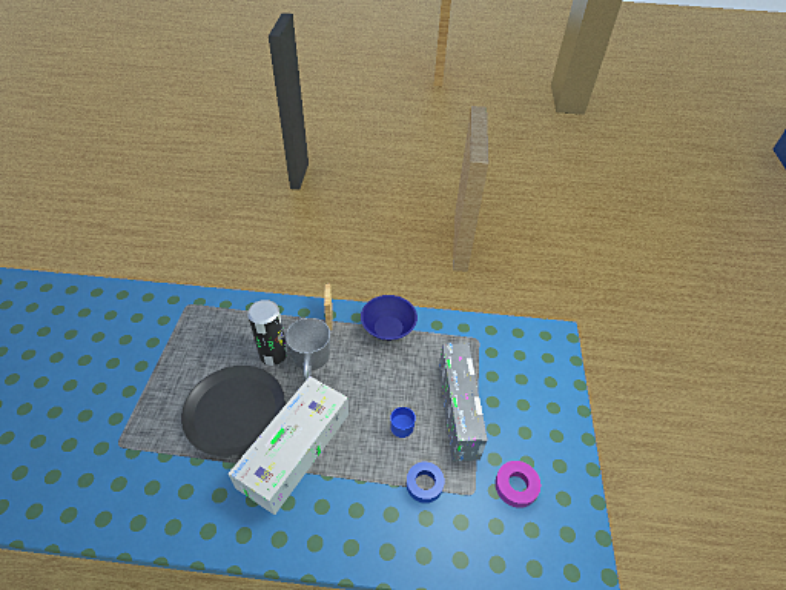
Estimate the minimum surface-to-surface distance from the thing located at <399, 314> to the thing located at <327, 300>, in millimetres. 57 millimeters
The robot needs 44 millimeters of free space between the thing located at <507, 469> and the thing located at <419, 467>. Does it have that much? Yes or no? yes
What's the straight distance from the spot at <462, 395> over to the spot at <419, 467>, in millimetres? 135 millimeters
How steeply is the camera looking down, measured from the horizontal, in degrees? 49°
